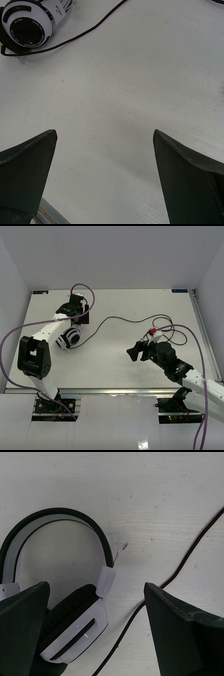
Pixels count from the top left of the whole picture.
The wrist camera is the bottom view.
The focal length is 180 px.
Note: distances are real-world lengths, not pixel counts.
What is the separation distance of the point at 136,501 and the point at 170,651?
197 mm

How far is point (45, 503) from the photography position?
25.0 centimetres

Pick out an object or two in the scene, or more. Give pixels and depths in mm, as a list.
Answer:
- headband (50, 517): 232 mm

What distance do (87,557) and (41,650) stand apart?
130 millimetres

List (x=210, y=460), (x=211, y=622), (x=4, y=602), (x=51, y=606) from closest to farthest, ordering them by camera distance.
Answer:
(x=211, y=622)
(x=4, y=602)
(x=210, y=460)
(x=51, y=606)

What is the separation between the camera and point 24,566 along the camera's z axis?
10.43 inches

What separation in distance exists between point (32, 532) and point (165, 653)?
227mm

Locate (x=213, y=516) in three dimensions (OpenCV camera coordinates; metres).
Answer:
(0.131, -0.062, 0.242)

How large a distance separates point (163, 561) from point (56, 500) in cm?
16.9

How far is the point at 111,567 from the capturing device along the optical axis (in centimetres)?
20.8

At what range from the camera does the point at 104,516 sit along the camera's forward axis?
24.9cm

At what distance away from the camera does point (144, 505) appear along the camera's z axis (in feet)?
0.803

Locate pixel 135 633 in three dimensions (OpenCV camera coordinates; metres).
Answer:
(0.035, 0.103, 0.271)

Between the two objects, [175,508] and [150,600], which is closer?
[150,600]

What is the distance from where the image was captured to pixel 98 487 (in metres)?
0.244

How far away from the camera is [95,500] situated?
0.247 metres

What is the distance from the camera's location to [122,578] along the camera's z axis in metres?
0.260

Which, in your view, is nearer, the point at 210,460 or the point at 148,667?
the point at 210,460
